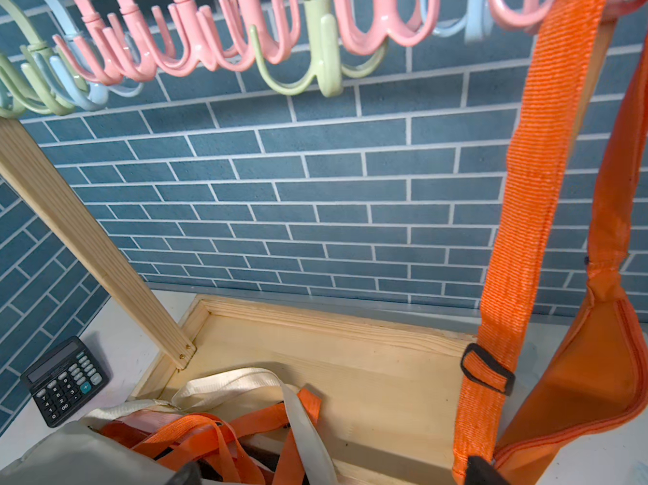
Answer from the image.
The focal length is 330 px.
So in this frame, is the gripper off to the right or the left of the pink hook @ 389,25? left
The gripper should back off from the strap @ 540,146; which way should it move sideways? left
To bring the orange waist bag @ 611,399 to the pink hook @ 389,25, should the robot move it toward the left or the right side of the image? left
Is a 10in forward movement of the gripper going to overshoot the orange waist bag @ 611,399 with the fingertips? Yes
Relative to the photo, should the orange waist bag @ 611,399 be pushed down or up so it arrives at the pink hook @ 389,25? up
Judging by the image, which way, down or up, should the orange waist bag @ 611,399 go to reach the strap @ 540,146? up
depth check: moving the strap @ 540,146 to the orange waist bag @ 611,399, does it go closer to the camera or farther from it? farther
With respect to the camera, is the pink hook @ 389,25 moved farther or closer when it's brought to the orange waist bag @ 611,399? farther
